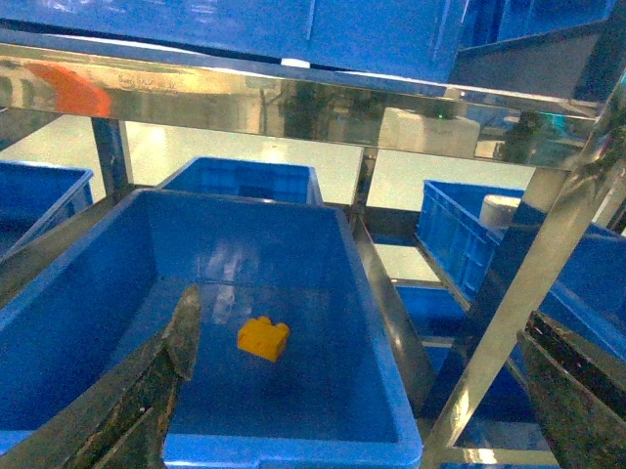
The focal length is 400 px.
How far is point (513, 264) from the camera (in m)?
0.335
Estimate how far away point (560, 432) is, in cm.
8.8
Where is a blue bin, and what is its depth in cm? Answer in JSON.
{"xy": [293, 452], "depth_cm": 26.5}
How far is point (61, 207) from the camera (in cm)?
104.0
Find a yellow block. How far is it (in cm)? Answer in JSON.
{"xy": [263, 338], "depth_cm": 56.9}
